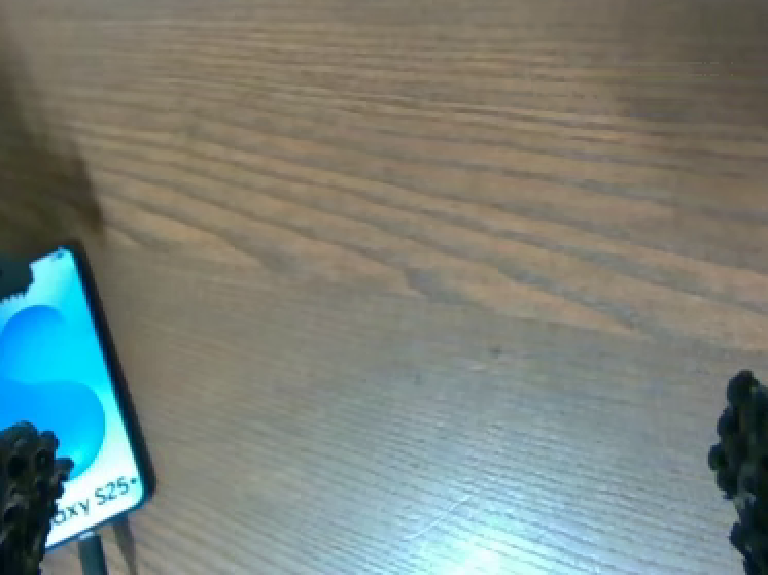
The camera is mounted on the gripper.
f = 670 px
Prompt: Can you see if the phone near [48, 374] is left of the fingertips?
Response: yes

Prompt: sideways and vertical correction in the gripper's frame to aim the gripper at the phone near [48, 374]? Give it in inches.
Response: Aligning the claw with the phone near [48, 374] in the tool frame takes 6.7 in left and 6.1 in down.

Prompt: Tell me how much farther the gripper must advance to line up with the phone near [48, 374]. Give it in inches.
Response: Projected onto the approach axis, the distance from the fingertips to the phone near [48, 374] comes to 8.6 in.

